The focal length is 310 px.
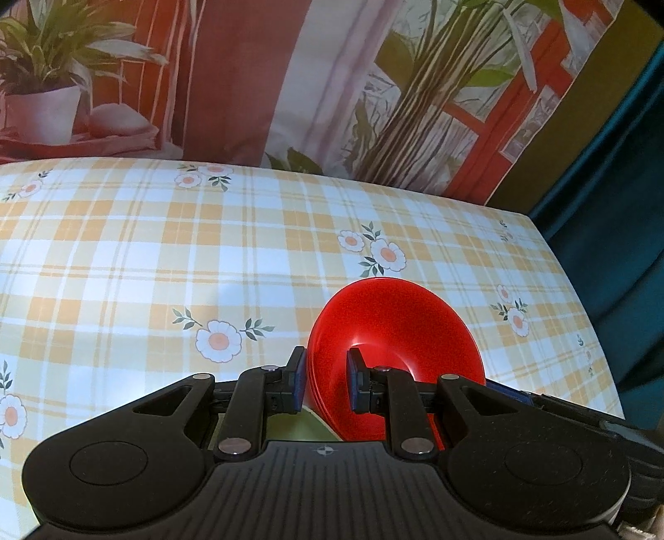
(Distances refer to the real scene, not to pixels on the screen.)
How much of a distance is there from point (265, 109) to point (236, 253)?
21.5 centimetres

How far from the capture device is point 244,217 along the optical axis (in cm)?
27.3

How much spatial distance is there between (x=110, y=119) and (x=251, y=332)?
34.6 centimetres

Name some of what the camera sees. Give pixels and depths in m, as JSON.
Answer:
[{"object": "red bowls", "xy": [394, 332], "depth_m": 0.215}, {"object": "tablecloth", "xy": [166, 249], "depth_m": 0.226}, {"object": "tabletop", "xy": [125, 249], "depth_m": 0.212}]

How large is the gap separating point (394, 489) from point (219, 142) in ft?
1.402

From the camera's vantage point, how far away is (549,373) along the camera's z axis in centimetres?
28.7

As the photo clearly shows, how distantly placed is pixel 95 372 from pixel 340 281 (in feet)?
0.673

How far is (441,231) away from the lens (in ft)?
1.189

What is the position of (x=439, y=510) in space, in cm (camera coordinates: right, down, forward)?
(2.0, 4.0, 4.0)

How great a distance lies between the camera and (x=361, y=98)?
1.119 feet

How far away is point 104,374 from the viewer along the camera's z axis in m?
0.157

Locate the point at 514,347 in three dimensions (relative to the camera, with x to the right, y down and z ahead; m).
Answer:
(0.207, 0.074, 0.289)

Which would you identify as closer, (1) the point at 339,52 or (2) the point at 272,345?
(2) the point at 272,345

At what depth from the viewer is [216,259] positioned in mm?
237

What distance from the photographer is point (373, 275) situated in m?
0.282

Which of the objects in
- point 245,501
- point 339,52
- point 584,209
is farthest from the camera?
point 584,209

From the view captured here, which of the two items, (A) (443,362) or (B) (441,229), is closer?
(A) (443,362)

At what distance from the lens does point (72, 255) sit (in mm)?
190
